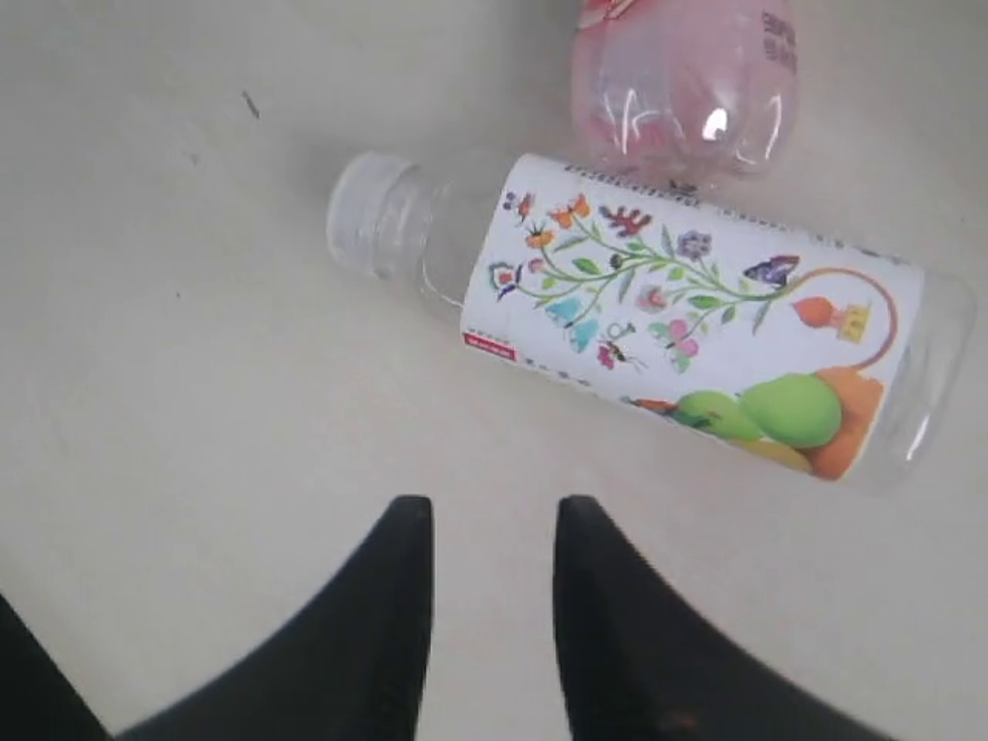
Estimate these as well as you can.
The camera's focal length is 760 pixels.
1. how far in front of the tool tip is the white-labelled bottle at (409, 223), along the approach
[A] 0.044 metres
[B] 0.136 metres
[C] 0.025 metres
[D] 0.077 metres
[B] 0.136 metres
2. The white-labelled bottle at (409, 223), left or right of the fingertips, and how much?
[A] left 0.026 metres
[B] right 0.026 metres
[A] left 0.026 metres
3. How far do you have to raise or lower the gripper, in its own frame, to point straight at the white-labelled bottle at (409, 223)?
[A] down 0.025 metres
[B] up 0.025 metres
[B] up 0.025 metres
